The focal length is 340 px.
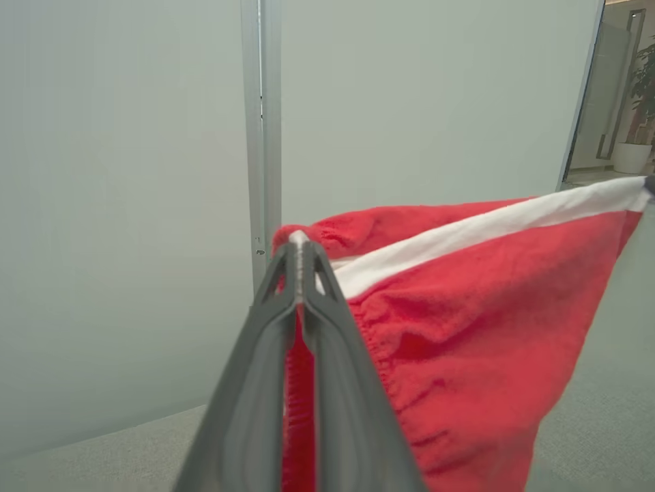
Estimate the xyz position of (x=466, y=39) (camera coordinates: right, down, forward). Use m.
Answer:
(0.316, -0.469, 0.772)

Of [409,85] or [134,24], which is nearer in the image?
[134,24]

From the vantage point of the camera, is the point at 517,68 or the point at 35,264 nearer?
the point at 35,264

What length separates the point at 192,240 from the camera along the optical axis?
62.7 cm

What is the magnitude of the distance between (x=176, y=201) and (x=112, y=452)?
39.6 centimetres

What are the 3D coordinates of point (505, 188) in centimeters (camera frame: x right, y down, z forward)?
(51.1, -16.8, 101.5)

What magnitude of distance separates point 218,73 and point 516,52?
2.459ft

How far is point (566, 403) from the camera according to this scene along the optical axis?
537 mm

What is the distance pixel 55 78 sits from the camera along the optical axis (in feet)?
1.437

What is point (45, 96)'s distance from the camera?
0.439m

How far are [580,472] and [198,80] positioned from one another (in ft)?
2.519

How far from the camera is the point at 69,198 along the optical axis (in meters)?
0.503

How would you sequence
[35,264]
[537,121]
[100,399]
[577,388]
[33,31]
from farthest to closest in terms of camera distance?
[537,121] > [100,399] > [577,388] > [35,264] > [33,31]

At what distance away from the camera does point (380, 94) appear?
71.6 cm

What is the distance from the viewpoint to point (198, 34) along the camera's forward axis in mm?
511

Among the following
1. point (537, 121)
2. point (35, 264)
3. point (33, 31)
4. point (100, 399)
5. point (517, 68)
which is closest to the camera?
point (33, 31)

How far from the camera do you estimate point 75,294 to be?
0.558m

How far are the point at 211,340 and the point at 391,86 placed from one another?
2.231ft

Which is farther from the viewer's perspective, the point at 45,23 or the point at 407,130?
the point at 407,130

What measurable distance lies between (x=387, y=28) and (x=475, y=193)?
0.497 meters

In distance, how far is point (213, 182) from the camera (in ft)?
2.001

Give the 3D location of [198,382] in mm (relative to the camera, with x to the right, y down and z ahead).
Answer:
(-296, 316, 750)

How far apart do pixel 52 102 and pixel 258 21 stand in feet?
1.176
